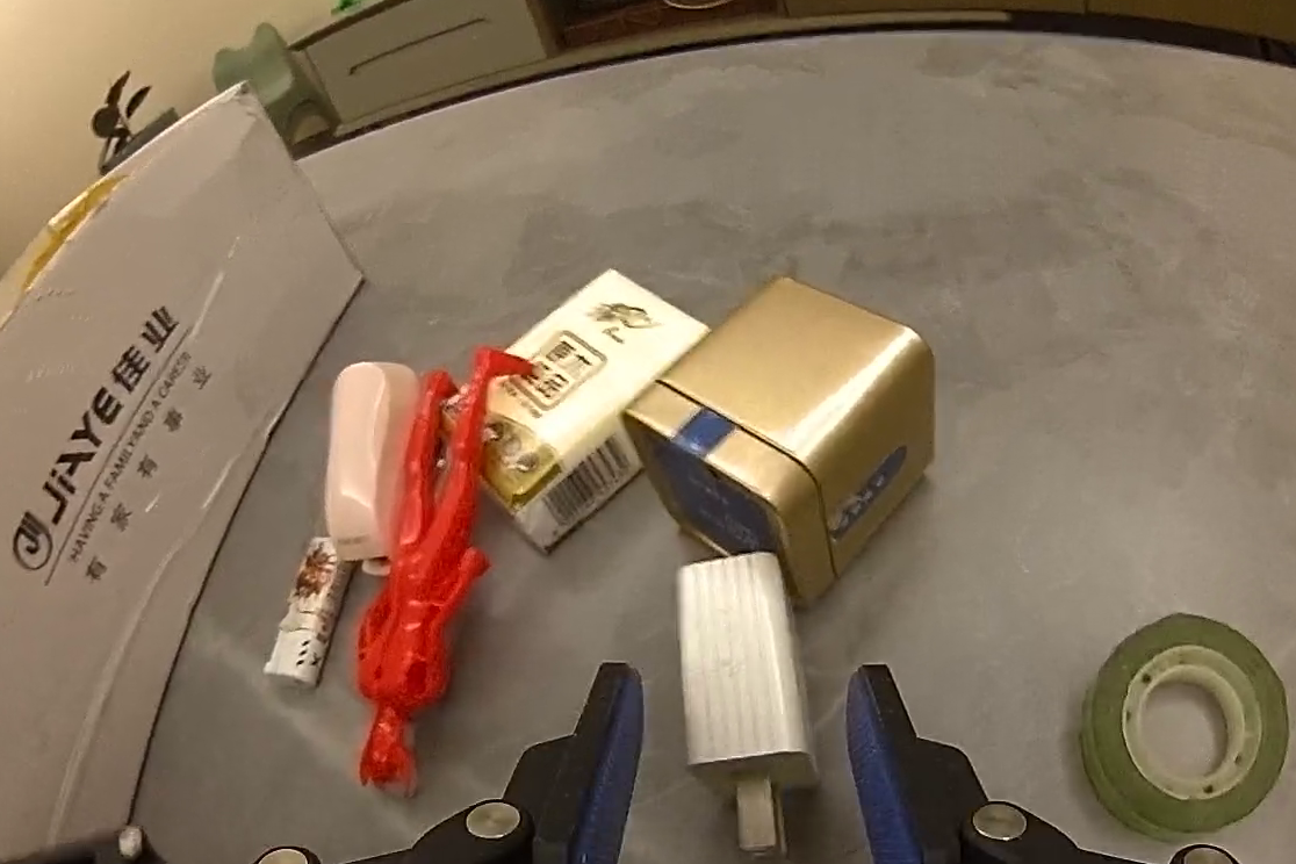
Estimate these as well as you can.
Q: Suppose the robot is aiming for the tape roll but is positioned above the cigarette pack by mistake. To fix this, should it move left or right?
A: right
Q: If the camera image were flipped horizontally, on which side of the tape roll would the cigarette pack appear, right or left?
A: right
